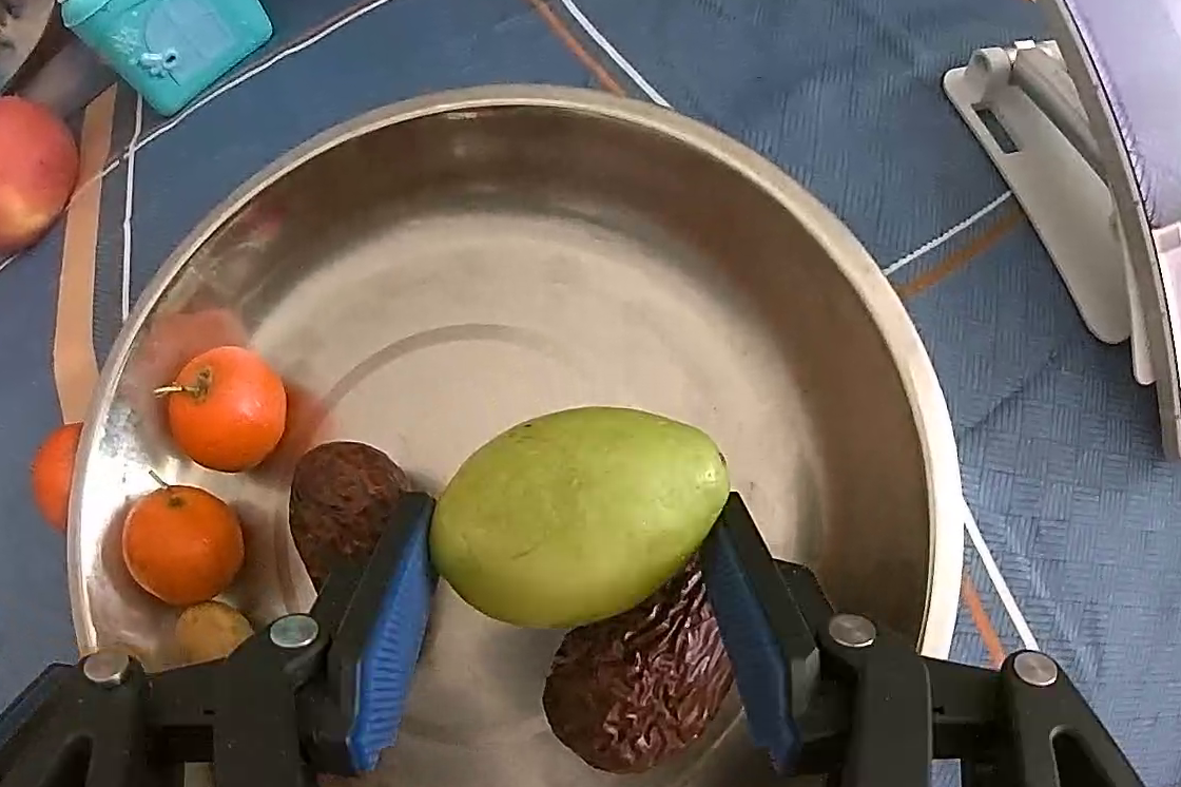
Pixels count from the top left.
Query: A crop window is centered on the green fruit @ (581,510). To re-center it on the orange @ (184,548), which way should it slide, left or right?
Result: Left
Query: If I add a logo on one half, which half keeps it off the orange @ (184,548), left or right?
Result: Right
